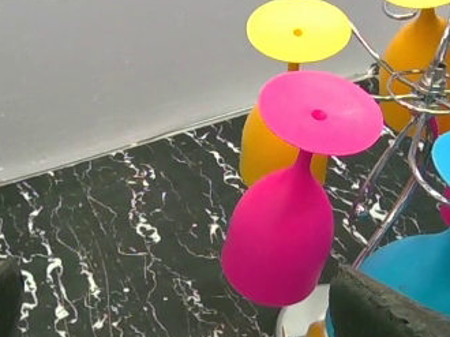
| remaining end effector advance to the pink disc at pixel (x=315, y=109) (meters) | 0.172 |
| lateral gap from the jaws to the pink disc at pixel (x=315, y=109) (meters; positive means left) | -0.083 |
